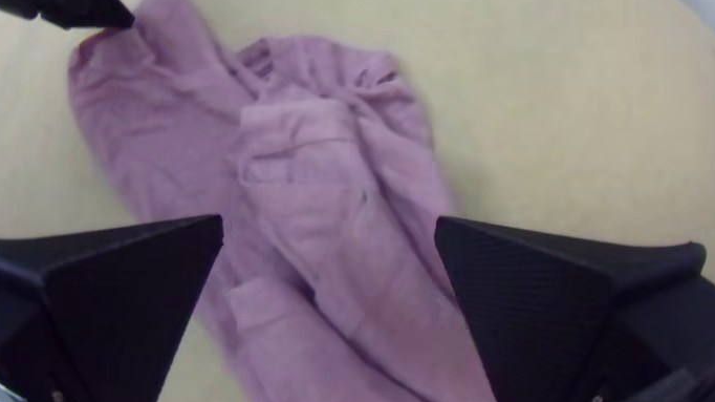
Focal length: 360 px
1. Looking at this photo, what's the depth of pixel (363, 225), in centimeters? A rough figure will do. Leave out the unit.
19
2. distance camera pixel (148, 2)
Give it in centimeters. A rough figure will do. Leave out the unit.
24
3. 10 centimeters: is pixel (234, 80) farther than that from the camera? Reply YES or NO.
YES
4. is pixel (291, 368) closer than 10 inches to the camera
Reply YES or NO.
YES
